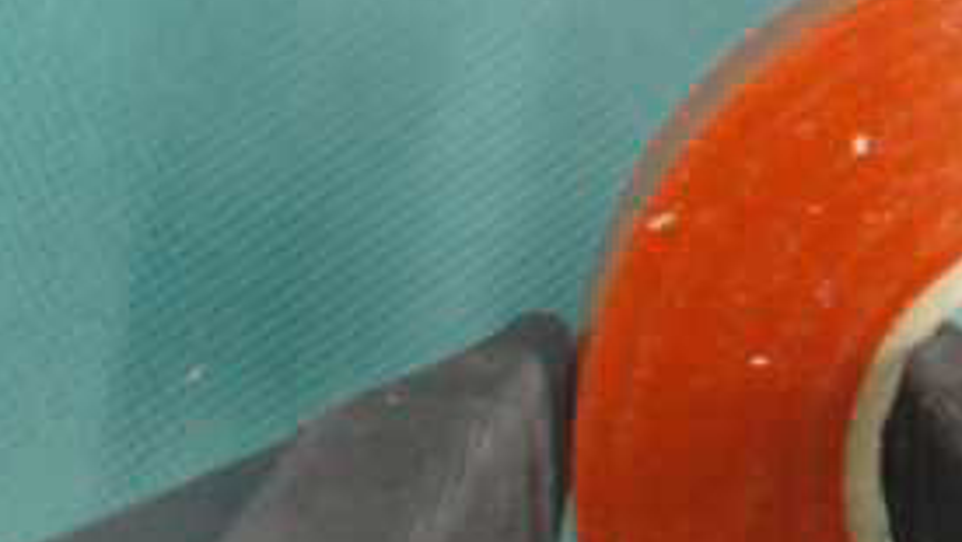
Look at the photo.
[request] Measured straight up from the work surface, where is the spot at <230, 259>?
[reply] 0 millimetres
